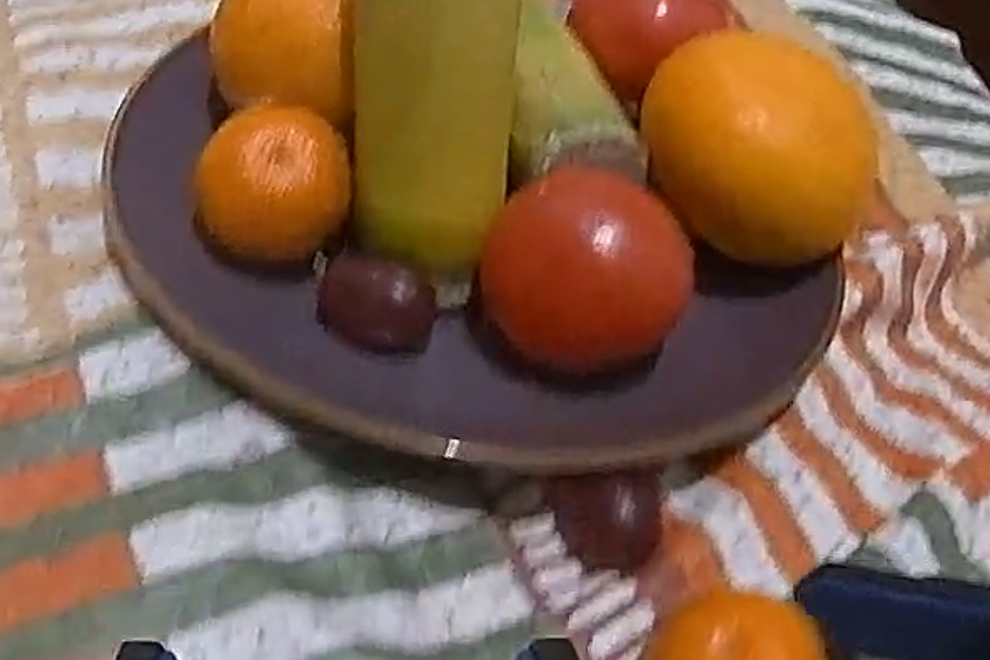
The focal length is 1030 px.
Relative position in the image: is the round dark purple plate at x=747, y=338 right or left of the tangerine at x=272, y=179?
right
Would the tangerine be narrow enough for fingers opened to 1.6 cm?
No
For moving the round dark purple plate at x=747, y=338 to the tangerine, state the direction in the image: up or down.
up
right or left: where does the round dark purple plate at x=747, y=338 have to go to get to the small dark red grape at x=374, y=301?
left
